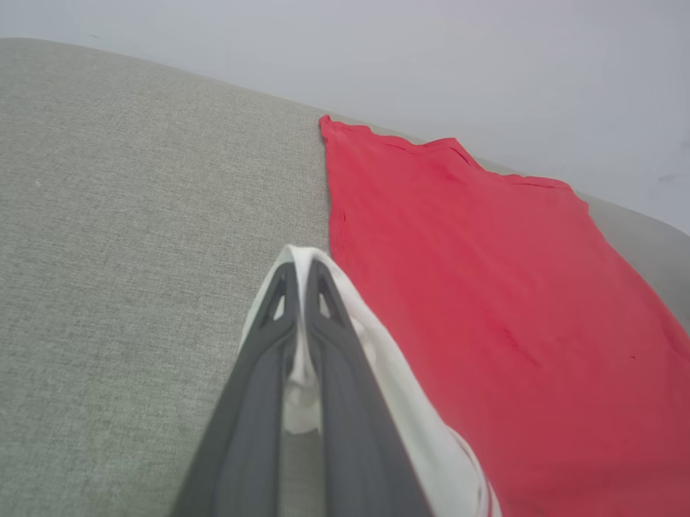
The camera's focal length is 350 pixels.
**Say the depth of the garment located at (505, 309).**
Roughly 27.3 centimeters from the viewpoint.

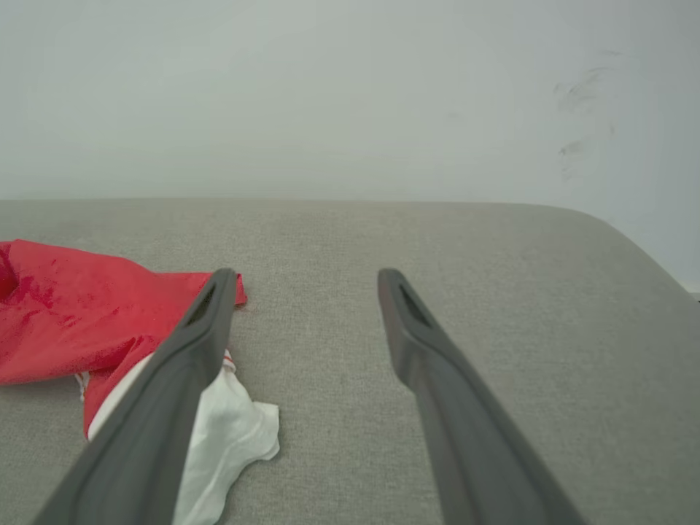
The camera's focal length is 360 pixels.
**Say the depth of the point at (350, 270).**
Roughly 35.7 centimeters from the viewpoint.

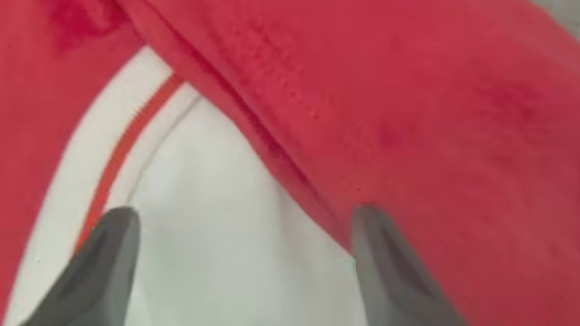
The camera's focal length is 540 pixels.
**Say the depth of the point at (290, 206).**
Roughly 12.6 centimeters from the viewpoint.

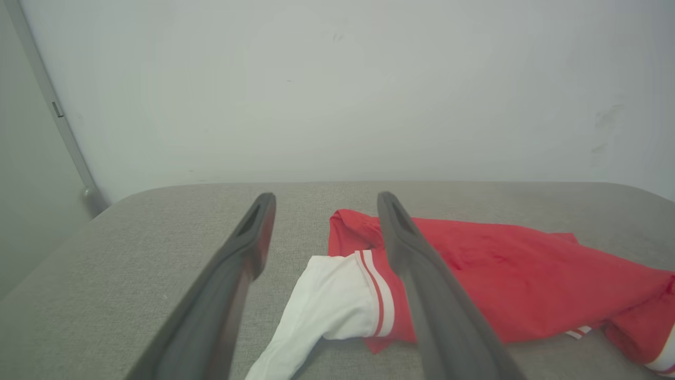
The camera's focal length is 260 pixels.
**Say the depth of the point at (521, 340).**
Roughly 20.1 centimeters from the viewpoint.

